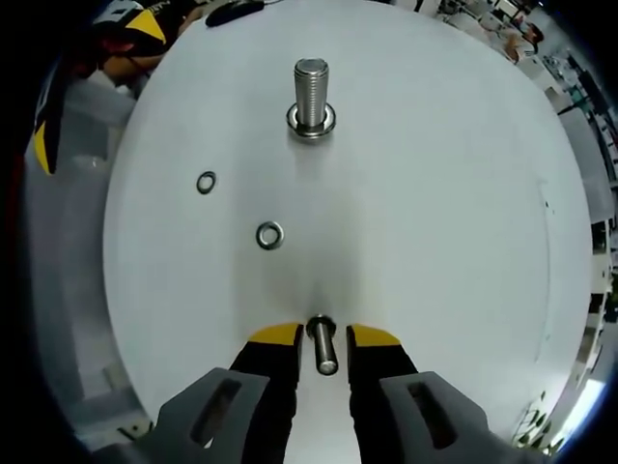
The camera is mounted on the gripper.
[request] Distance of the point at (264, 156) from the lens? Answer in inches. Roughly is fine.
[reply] 6 in
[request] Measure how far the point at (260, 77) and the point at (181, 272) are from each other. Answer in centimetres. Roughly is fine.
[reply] 20 cm
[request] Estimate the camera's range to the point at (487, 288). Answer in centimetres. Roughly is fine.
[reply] 14 cm
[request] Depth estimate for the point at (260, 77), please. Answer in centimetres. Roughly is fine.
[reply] 16 cm
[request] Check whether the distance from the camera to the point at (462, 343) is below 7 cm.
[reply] no
